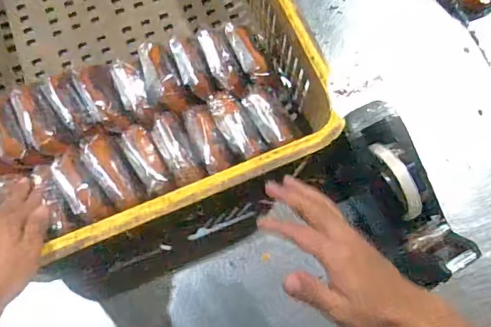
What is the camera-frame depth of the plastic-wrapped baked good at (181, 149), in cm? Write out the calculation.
Edges: (157, 113), (194, 182)
Actual size across the line of sight: about 8.4 cm
Size in the image = sqrt((194 - 157)^2 + (182 - 113)^2) = 78 px
Focal length: about 450 px
Depth = focal length * actual size / size in the image = 450 * 8.4 / 78 = 48.5 cm
